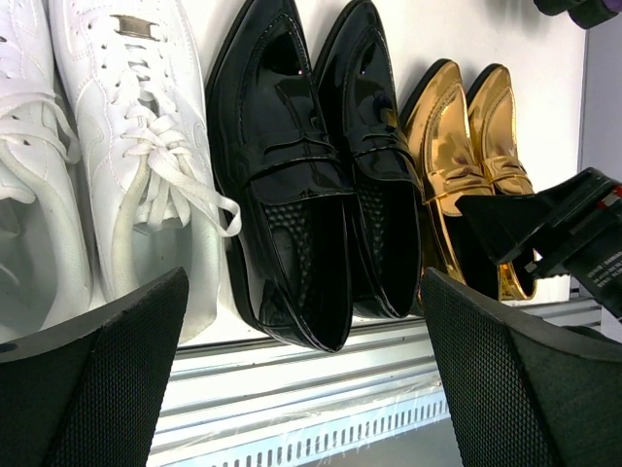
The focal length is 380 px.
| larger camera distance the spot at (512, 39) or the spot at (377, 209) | the spot at (512, 39) |
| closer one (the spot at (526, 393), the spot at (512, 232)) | the spot at (526, 393) |
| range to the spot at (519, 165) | 441 mm |
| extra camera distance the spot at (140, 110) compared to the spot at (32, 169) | 30 mm |
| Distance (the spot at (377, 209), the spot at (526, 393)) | 290 mm |
